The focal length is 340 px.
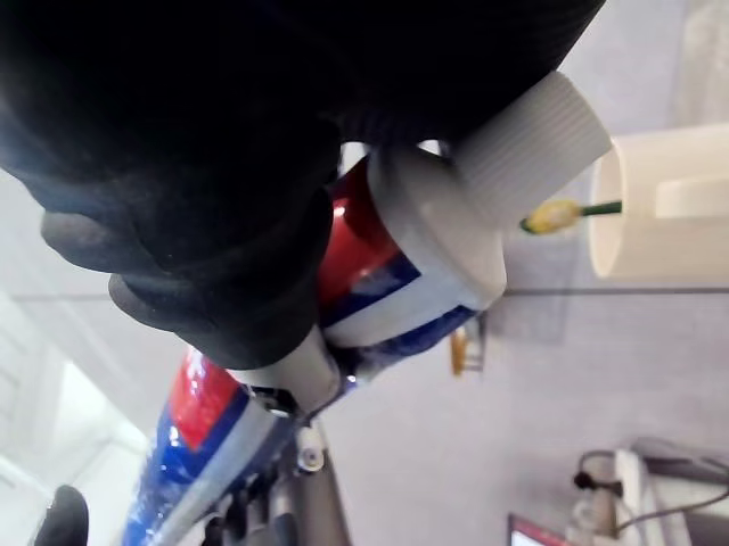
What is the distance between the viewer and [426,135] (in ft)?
0.243

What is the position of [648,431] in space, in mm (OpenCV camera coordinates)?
(578, 287, 677)

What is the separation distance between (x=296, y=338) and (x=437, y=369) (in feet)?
2.468

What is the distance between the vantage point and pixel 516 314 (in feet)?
2.060

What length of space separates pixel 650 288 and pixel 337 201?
2.001 feet

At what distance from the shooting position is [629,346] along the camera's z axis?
1.905 ft

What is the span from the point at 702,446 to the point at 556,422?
0.821 ft

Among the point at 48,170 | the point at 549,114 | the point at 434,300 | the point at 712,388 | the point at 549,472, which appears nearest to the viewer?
the point at 48,170

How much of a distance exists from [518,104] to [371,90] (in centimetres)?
3.5

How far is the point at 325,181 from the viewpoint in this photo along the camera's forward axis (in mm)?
71

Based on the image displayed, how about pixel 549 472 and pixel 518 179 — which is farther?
pixel 549 472

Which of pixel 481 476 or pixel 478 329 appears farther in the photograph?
pixel 481 476

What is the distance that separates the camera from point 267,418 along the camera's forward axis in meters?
0.118

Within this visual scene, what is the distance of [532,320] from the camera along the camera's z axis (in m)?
0.622

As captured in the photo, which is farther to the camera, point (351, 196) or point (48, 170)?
point (351, 196)

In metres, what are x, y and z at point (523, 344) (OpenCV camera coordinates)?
(0.320, 0.109, 0.661)

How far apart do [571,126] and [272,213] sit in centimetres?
6.4

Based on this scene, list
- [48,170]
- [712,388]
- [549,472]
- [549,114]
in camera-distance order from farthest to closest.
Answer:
[549,472]
[712,388]
[549,114]
[48,170]

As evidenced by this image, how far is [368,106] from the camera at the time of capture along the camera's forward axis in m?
0.061

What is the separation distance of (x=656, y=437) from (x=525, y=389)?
25.5 centimetres

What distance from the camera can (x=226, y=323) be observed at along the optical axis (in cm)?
7.1

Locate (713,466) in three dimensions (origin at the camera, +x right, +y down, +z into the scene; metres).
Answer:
(0.673, 0.340, 0.630)

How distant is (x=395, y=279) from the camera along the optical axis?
0.096 metres
